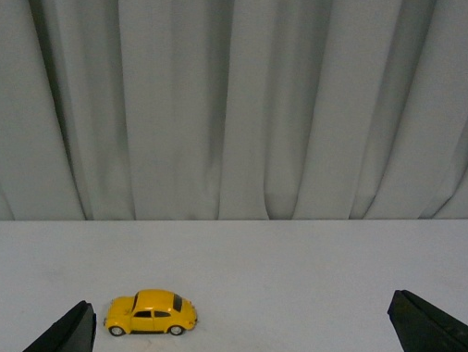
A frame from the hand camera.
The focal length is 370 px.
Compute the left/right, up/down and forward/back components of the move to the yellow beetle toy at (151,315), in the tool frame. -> left 58 millimeters; down 214 millimeters; forward 214 millimeters
